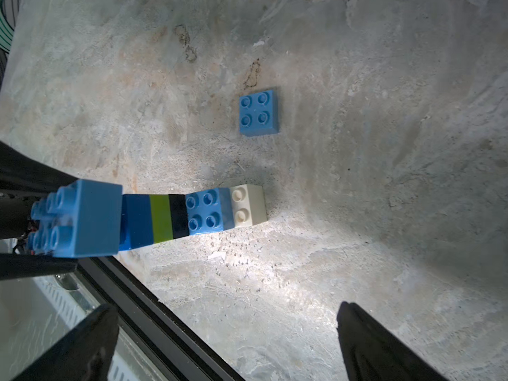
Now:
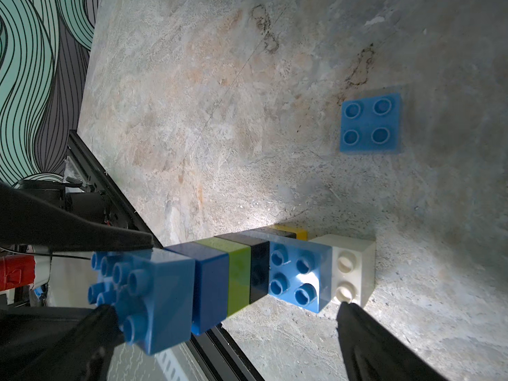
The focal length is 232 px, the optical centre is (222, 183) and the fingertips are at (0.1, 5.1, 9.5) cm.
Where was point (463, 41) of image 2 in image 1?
[306, 59]
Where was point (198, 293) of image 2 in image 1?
[128, 220]
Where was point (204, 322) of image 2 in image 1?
[132, 245]
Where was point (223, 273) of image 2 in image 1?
[146, 208]
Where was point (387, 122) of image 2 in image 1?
[265, 109]
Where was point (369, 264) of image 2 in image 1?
[258, 202]
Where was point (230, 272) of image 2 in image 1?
[152, 209]
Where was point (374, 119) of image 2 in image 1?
[258, 107]
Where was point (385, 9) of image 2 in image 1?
[264, 36]
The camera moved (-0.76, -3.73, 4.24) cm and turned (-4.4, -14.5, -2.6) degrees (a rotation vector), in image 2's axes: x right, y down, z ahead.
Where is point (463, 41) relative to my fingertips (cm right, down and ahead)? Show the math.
Match in image 1: (306, 59)
Lens distortion: small
Without the rotation = (306, 59) rotated by (4.4, 14.5, 2.6) degrees = (395, 20)
Parallax in x = 395 - 463 = -68 px
Pixels from centre = 395 - 222 = 173 px
Depth = (focal length × move right - pixels from centre × move ahead) / parallax = (232 × (-0.76) - 173 × 4.24) / (-68) = (-176.32 - 733.52) / (-68) = -909.84 / (-68) = 13.4 cm
Right of the camera ≈ 13.9 cm
Down from the camera ≈ -7.7 cm
From the fingertips = (right, down, depth) - fingertips = (13.9, -7.7, 13.4) - (0.1, 5.1, 9.5) = (13.8, -12.8, 3.9) cm
If I closed now, would that point be between the fingertips? no
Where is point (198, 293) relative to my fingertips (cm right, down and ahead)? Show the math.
Match in image 1: (128, 220)
Lens distortion: small
Without the rotation = (128, 220) rotated by (4.4, 14.5, 2.6) degrees = (191, 197)
Parallax in y = 197 - 293 = -96 px
Pixels from centre = 197 - 183 = 14 px
Depth = (focal length × move down - pixels from centre × move ahead) / parallax = (232 × (-3.73) - 14 × 4.24) / (-96) = (-865.36 - 59.36) / (-96) = -924.72 / (-96) = 9.6 cm
Right of the camera ≈ -1.0 cm
Down from the camera ≈ 4.3 cm
From the fingertips = (right, down, depth) - fingertips = (-1.0, 4.3, 9.6) - (0.1, 5.1, 9.5) = (-1.1, -0.8, 0.1) cm
If I closed now, would that point be between the fingertips? yes
